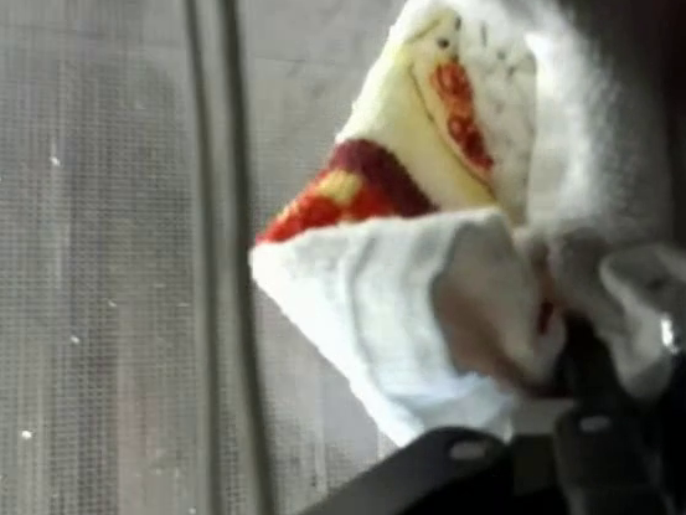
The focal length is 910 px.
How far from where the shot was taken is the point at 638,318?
14.4 cm

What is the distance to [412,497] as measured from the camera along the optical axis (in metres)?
0.108

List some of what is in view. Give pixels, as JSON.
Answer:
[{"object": "towel", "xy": [406, 298]}]

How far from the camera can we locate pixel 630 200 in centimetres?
14.4

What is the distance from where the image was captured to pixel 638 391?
0.460 feet

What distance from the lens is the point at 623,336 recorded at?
0.482 ft

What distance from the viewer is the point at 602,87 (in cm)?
14.4

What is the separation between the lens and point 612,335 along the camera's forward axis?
0.148 meters
